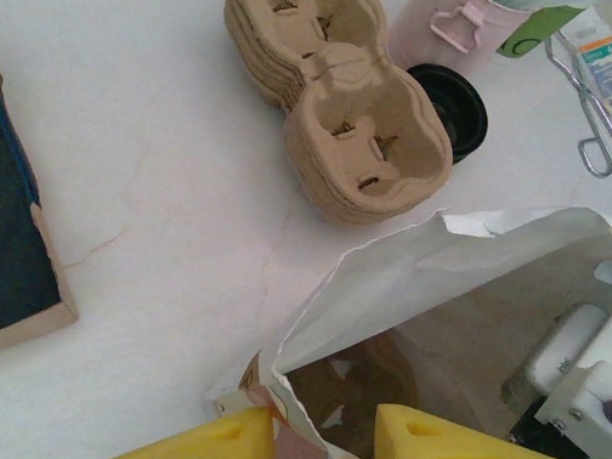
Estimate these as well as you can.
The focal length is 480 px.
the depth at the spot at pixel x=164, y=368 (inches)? 12.3 in
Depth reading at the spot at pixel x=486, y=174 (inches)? 18.2 in
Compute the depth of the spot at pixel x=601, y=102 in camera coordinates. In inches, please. 21.7 in
